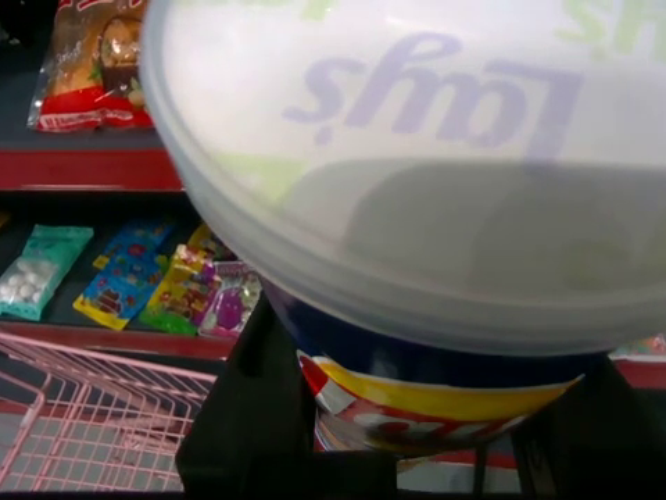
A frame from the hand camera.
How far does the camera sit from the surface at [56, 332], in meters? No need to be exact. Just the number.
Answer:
0.81
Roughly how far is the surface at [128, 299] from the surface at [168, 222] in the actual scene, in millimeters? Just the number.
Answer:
174
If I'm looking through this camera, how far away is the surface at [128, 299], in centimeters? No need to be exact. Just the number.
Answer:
81
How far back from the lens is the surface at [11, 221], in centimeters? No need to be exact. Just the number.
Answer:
98
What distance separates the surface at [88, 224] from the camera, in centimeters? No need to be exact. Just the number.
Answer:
94
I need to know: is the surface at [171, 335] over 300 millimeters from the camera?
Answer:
yes
